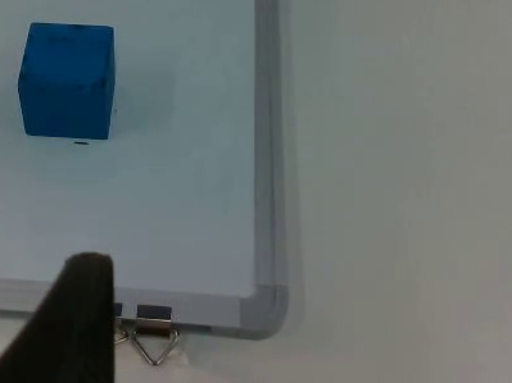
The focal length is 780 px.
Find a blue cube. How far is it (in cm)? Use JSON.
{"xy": [68, 81], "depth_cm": 43.1}
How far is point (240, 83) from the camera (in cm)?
49.2
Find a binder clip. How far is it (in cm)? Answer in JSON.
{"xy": [153, 332], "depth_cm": 39.4}
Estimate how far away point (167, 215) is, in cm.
43.2
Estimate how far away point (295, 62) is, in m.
0.509
